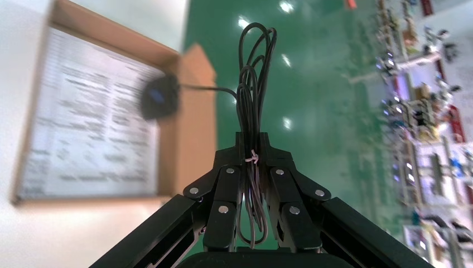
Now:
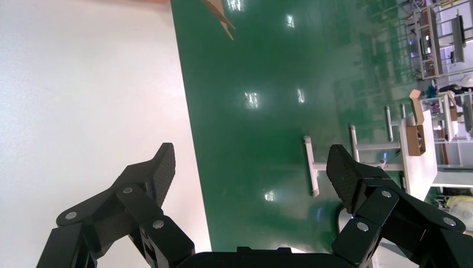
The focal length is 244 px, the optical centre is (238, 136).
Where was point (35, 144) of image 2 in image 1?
out of view
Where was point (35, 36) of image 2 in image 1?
[24, 246]
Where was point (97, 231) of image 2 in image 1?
on the gripper
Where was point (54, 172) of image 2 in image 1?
out of view
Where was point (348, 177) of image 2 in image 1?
on the gripper
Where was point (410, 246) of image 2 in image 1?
on the gripper
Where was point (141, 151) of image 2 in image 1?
out of view
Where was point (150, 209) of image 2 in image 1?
on the gripper
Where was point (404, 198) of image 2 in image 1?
on the gripper
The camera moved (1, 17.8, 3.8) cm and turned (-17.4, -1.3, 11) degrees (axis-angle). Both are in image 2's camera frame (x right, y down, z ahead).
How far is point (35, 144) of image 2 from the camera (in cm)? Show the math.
Same point in image 1: out of view, so can't triangulate
Depth ≈ 25.1 cm
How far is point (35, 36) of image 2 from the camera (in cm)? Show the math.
Same point in image 1: (24, 246)
Lens distortion: small
Corrected for the turn = (24, 246) rotated by (17.4, 1.3, -11) degrees = (70, 197)
Parallax in y = 197 − 36 = 161 px
Pixels from centre = 197 − 136 = 61 px
Depth = (focal length × move down − pixels from centre × move ahead) / parallax = (244 × 17.8 − 61 × 3.8) / 161 = (4343.2 − 231.8) / 161 = 4111.4 / 161 = 25.5 cm
